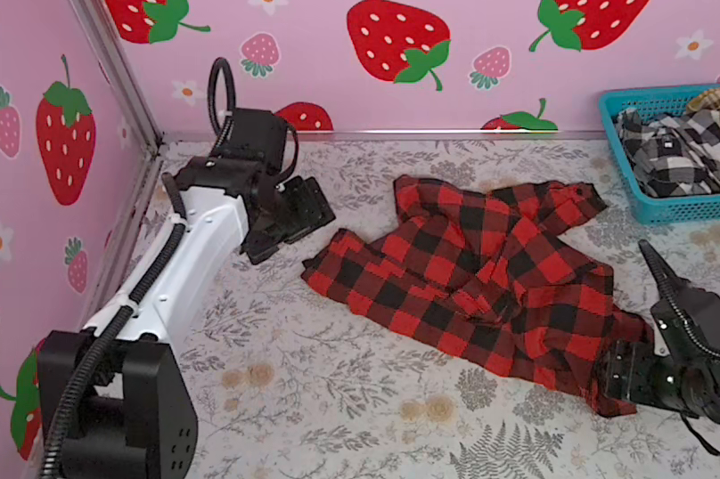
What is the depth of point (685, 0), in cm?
105.8
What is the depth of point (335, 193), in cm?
115.2
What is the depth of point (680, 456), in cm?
86.3
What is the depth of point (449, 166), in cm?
119.6
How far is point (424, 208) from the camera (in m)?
1.085
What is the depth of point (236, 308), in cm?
100.5
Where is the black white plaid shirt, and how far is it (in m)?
(672, 156), 1.066 m
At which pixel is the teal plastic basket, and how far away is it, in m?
(696, 151), 1.083 m
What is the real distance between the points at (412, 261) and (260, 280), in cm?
24.6
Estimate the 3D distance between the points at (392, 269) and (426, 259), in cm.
5.6
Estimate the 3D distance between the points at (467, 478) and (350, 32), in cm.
72.2
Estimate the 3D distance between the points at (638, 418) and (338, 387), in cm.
42.0
